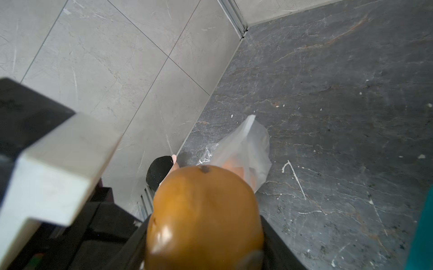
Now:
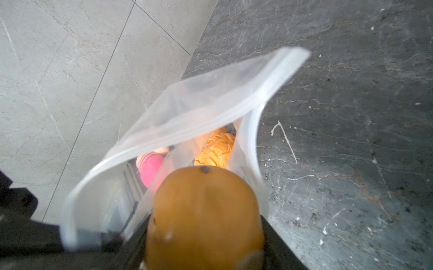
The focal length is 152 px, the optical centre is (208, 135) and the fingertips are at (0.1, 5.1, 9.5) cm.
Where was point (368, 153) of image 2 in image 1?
[365, 194]
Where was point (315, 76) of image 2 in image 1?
[318, 126]
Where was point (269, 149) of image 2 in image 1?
[280, 185]
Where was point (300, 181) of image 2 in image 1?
[309, 215]
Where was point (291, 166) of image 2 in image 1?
[300, 201]
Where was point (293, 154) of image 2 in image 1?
[301, 190]
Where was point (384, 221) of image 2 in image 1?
[384, 257]
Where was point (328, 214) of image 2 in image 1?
[335, 248]
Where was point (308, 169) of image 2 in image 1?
[316, 205]
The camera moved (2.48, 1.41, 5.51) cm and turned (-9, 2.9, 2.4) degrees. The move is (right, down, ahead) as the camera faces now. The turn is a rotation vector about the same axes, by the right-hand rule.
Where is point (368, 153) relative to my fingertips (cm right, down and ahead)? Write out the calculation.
Same point in image 1: (365, 194)
Lens distortion: small
Without the rotation = (365, 194) rotated by (9, -2.9, -2.4) degrees = (346, 160)
Parallax in x = 346 - 368 = -22 px
Pixels from centre = 346 - 208 = 138 px
Depth = (focal length × move right - pixels from centre × move ahead) / parallax = (152 × 2.48 - 138 × 5.51) / (-22) = (376.96 - 760.38) / (-22) = -383.42 / (-22) = 17.4 cm
Right of the camera ≈ 18.4 cm
Down from the camera ≈ 1.9 cm
From the fingertips = (right, down, depth) - fingertips = (18.4, 1.9, 17.4) - (0.1, 5.1, 9.5) = (18.3, -3.2, 7.9) cm
Is that point where the fingertips would close? no
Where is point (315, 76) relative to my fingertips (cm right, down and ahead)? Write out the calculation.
Same point in image 1: (318, 126)
Lens distortion: small, but non-square pixels can throw off triangulation
Estimated depth ≈ 22.6 cm
Right of the camera ≈ 16.0 cm
Down from the camera ≈ -8.2 cm
From the fingertips = (right, down, depth) - fingertips = (16.0, -8.2, 22.6) - (0.1, 5.1, 9.5) = (15.9, -13.3, 13.1) cm
Is that point where the fingertips would close? no
